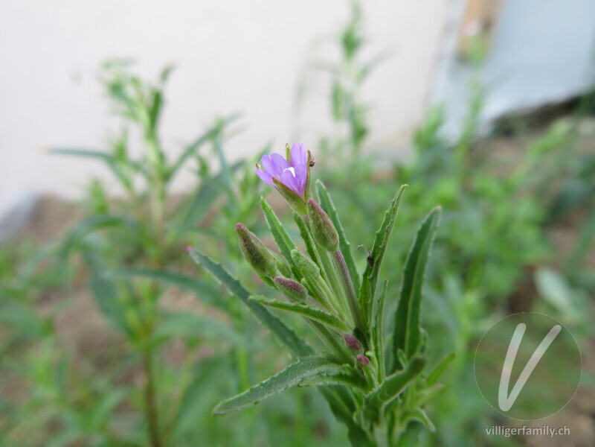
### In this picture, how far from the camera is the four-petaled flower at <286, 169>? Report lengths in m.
0.088

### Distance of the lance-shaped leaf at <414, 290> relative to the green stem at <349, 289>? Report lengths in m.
0.013

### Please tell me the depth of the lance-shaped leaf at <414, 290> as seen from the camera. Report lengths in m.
0.100

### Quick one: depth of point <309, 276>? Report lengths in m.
0.089

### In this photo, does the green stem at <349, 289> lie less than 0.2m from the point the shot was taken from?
Yes.

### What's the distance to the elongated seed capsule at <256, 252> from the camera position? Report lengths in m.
0.087

